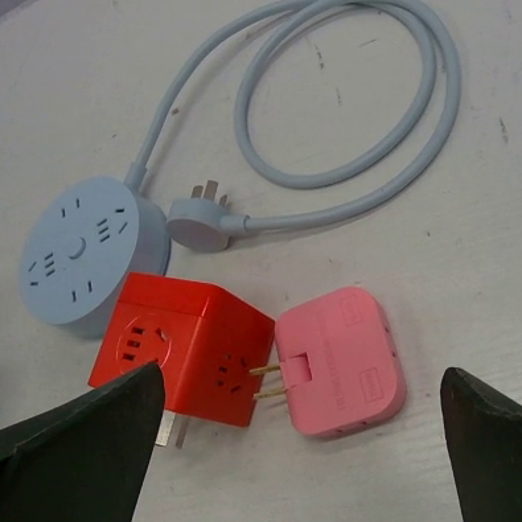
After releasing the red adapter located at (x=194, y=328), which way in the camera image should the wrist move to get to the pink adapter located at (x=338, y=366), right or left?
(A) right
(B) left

A

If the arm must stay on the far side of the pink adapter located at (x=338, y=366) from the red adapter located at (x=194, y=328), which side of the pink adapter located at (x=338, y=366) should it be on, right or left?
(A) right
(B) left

A

